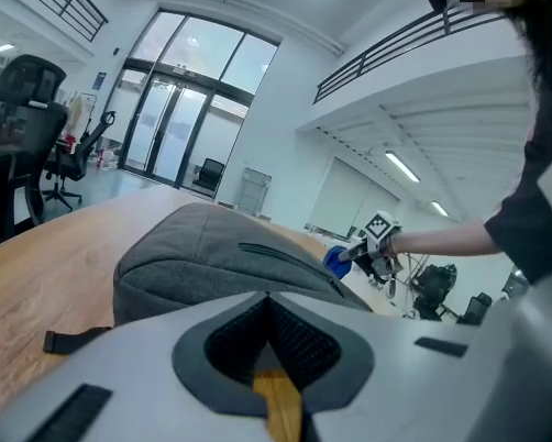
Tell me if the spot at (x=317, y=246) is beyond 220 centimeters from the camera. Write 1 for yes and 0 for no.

0

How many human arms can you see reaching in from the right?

There is one arm reaching in from the right.

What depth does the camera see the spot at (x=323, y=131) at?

It's 382 centimeters away.

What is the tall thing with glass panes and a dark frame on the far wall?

It is a glass double door with windows above it.

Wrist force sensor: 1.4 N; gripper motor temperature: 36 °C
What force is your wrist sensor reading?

1.4 N

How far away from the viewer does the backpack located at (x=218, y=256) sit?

I'd estimate 17 centimeters.

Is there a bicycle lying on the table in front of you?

No, there isn't.

